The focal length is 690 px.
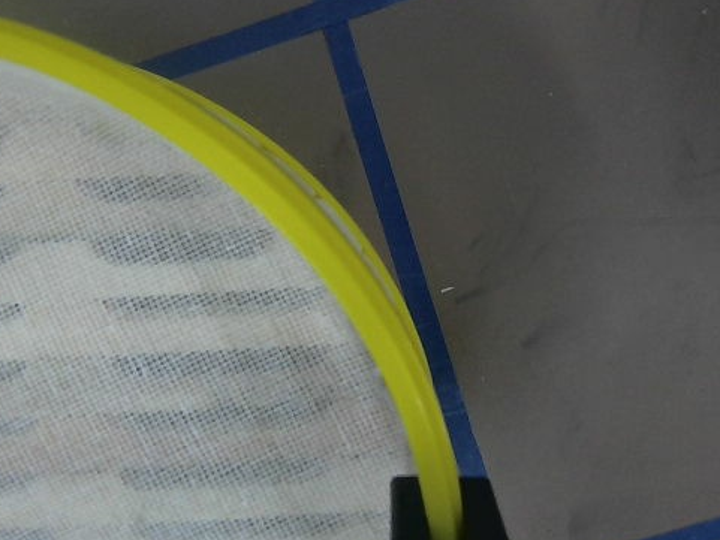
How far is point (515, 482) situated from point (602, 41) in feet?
0.572

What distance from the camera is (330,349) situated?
159 mm

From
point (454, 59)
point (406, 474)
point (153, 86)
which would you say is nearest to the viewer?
point (153, 86)

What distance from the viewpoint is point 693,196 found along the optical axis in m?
0.258

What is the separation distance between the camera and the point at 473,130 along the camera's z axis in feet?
0.857

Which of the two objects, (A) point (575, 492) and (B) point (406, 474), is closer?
(B) point (406, 474)

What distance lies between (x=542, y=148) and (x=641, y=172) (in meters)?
0.039

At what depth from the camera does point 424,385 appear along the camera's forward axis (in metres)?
0.135

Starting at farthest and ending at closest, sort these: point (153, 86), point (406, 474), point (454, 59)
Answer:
point (454, 59), point (406, 474), point (153, 86)

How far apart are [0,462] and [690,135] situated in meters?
0.248

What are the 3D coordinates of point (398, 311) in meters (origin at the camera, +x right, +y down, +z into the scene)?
(0.008, 0.009, 0.145)

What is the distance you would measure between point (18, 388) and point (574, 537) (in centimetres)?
21.4

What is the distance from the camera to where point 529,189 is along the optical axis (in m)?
0.262

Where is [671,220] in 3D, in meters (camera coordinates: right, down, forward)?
(0.119, -0.019, 0.260)

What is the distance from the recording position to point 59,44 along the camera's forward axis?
124mm

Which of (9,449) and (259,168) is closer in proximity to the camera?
(259,168)

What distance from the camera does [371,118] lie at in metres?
0.263

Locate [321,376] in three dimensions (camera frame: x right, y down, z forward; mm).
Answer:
(-9, 24, 160)

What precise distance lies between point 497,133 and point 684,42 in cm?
7.7

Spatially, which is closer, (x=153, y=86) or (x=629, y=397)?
(x=153, y=86)

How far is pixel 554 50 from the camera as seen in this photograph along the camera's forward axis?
0.256 meters

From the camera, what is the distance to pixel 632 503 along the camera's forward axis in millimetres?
272

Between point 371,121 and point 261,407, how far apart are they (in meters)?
0.136
